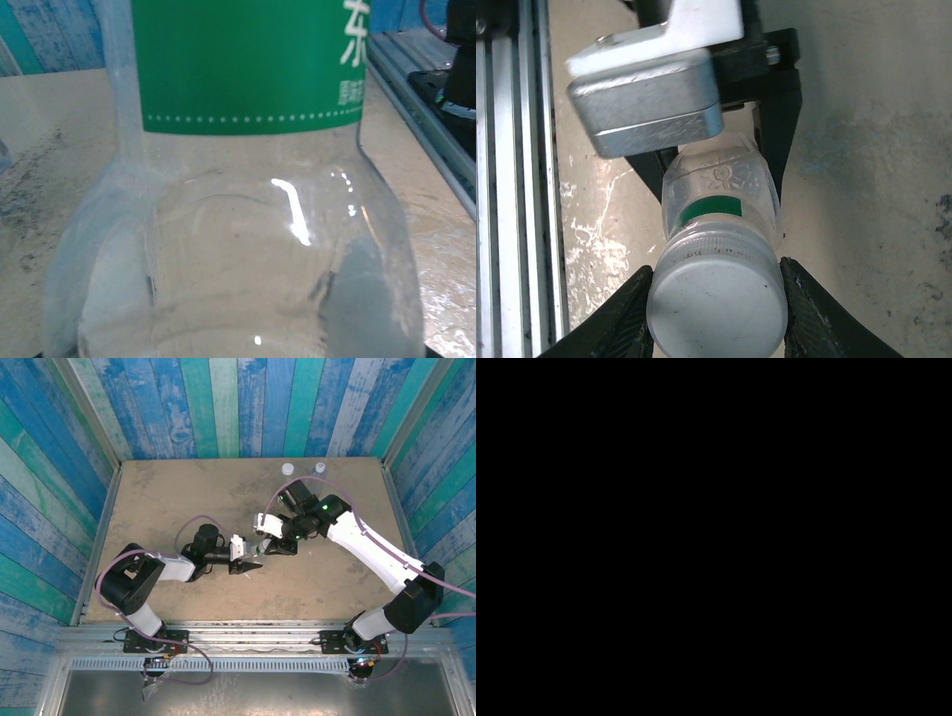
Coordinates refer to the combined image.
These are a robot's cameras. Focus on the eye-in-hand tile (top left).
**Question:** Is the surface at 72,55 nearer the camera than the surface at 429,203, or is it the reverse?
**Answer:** the surface at 429,203

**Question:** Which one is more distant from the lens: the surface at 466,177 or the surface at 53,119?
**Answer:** the surface at 53,119

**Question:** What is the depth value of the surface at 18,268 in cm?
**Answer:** around 24.5 cm

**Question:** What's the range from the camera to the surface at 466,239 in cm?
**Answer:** around 22.6 cm

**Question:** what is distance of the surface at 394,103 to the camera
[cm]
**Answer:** around 38.7 cm

